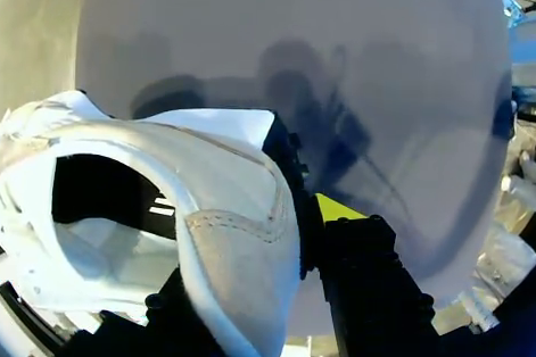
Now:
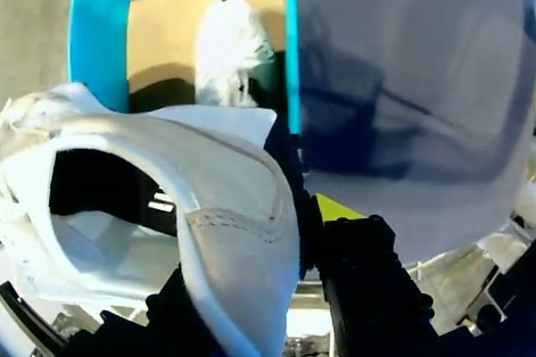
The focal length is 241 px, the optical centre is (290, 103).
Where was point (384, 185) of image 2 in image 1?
[305, 288]
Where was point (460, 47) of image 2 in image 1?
[391, 179]
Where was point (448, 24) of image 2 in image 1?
[379, 159]
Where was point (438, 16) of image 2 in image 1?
[366, 153]
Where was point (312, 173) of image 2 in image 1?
hidden
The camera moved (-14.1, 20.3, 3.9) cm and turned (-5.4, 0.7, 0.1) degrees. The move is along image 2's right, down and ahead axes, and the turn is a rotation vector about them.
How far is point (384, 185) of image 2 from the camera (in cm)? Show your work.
In image 1: (305, 288)
Lens distortion: too large to triangulate
Depth by eye ≈ 39.6 cm
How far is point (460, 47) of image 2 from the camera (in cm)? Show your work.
In image 1: (391, 179)
Lens distortion: too large to triangulate
Depth by eye ≈ 35.9 cm
